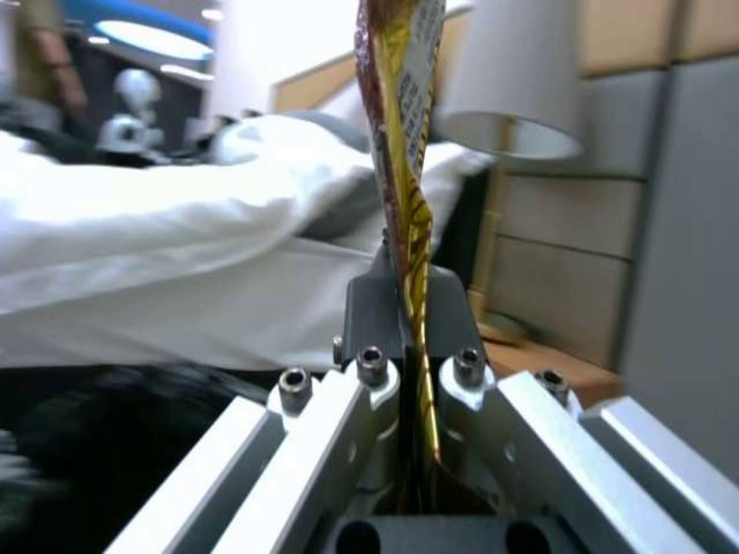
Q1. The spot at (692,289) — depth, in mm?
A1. 684

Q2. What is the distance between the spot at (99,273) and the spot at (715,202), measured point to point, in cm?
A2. 101.1

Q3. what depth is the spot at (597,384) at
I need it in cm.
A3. 69.5

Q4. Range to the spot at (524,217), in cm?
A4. 96.0

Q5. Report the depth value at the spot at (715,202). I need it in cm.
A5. 66.2

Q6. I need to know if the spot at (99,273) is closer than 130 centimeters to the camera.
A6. Yes.

